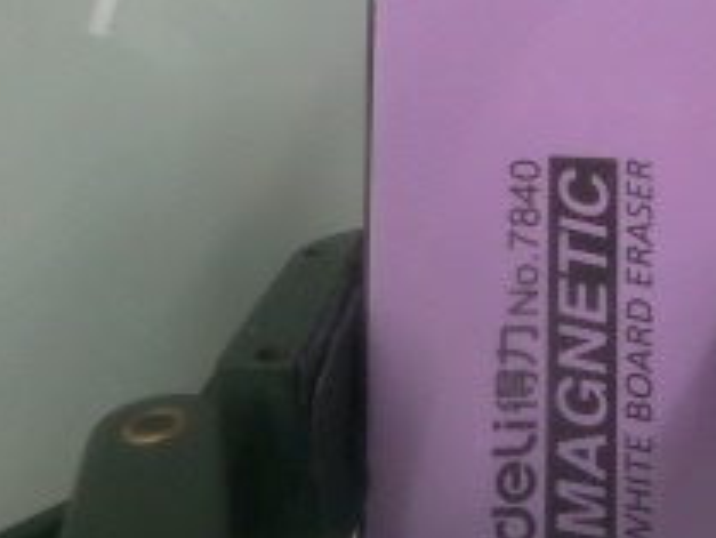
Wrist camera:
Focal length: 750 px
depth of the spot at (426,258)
7.9 cm
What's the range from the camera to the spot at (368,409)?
7.8 cm
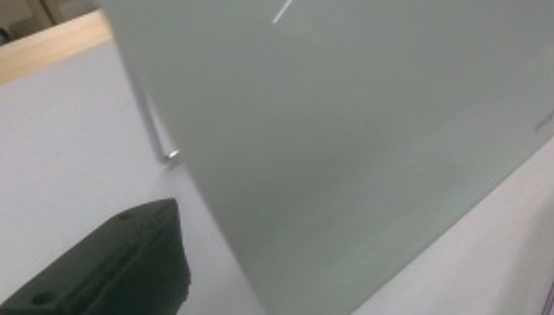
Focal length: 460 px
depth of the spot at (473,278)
20.2 cm
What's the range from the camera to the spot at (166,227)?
8.6 cm
